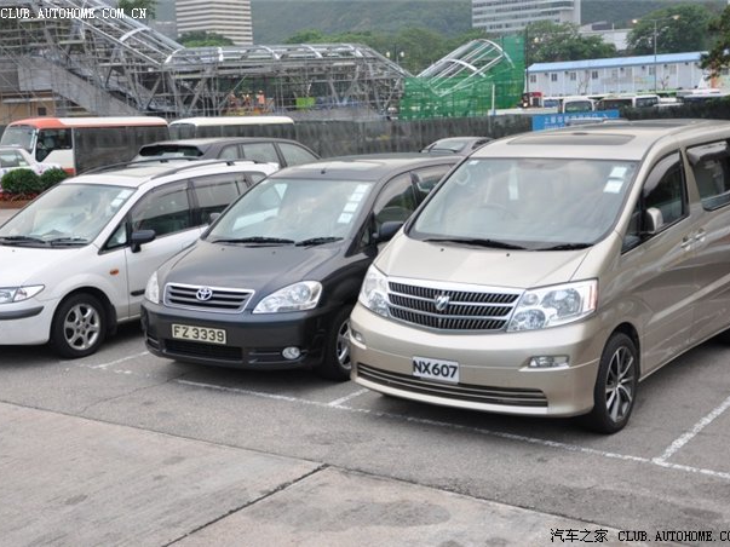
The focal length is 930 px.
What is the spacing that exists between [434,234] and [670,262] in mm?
1696

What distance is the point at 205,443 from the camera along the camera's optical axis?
6.17 meters

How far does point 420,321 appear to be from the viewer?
6.18 m

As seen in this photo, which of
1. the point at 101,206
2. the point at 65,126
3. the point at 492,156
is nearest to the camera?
the point at 492,156

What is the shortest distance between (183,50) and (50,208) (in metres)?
43.8

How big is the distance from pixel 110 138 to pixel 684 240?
21023mm

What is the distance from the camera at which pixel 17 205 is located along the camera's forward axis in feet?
79.2

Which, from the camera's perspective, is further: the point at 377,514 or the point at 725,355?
the point at 725,355

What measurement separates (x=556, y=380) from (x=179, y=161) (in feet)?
21.0

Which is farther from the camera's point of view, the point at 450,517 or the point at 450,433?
the point at 450,433

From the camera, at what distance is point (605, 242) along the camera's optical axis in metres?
6.13

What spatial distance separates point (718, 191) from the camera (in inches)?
303

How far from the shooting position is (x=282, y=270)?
7.38 metres

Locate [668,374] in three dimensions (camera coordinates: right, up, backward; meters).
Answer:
(2.43, -0.81, -7.49)

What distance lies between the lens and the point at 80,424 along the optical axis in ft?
22.0

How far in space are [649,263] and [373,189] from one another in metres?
2.61

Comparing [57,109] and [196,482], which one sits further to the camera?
[57,109]

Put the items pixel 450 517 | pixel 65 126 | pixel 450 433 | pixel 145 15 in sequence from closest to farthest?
pixel 450 517
pixel 450 433
pixel 65 126
pixel 145 15

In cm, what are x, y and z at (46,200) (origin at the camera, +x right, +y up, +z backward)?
(-333, 77, -968)

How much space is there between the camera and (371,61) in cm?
5680

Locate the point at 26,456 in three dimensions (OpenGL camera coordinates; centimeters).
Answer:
(-222, -120, -606)

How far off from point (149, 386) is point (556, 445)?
3.46m

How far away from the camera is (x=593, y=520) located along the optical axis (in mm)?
4775
